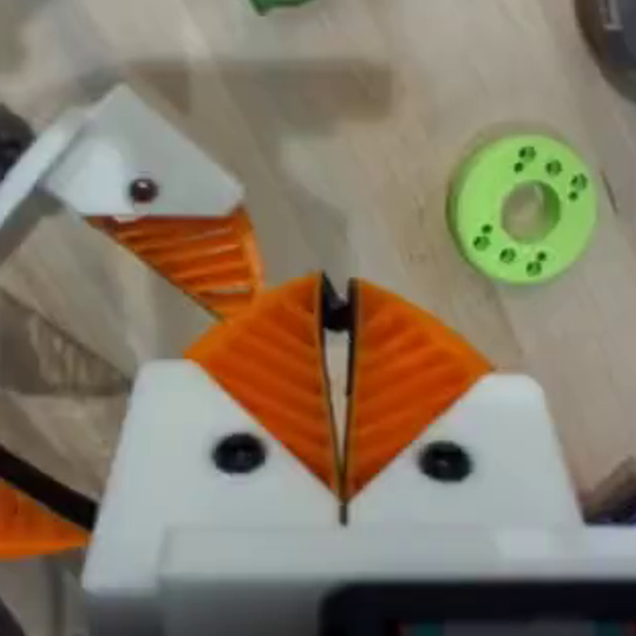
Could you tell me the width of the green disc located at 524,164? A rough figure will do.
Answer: 9 cm
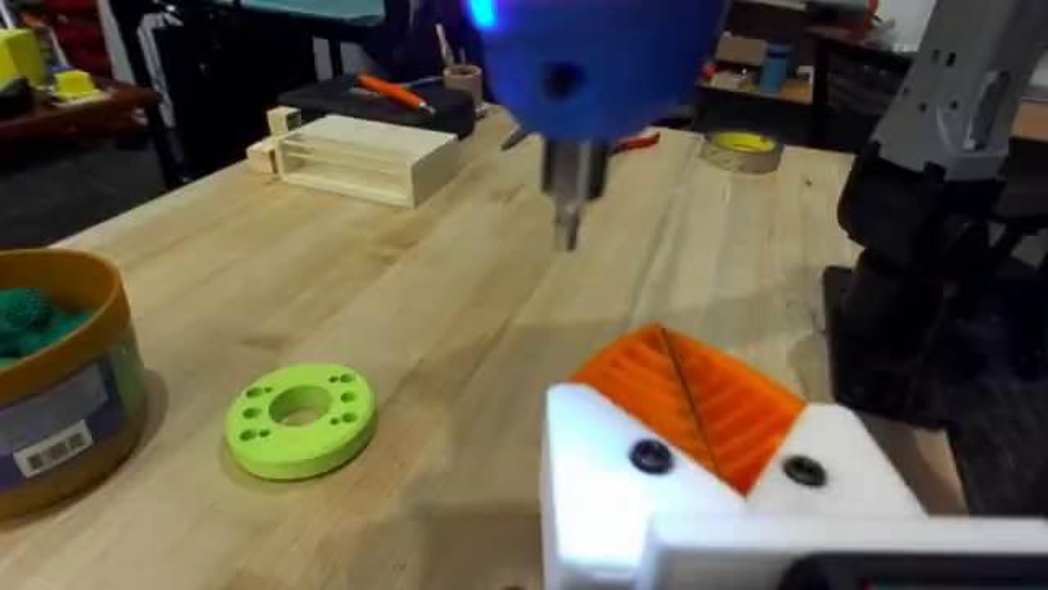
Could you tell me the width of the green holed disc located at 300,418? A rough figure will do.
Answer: 9 cm
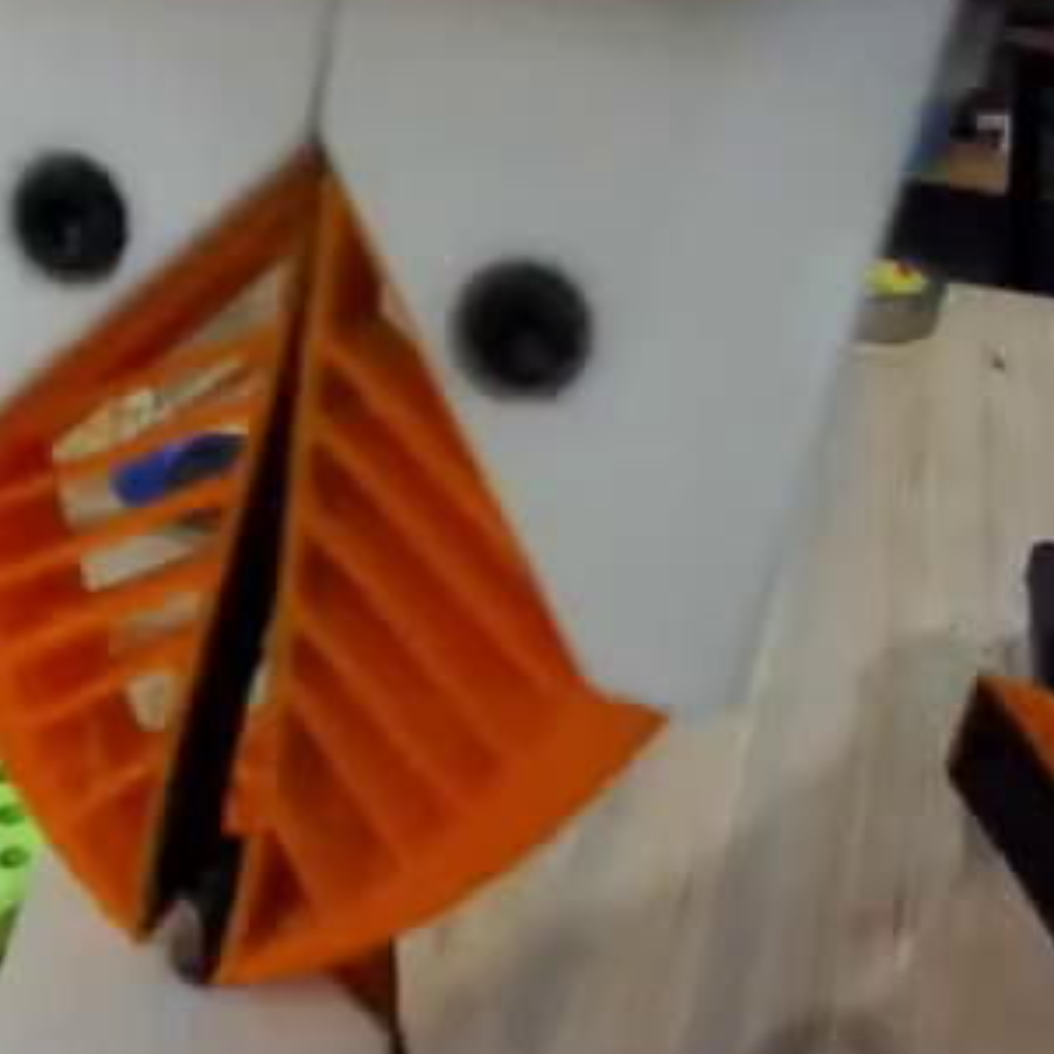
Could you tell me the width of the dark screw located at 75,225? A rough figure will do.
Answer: 1 cm
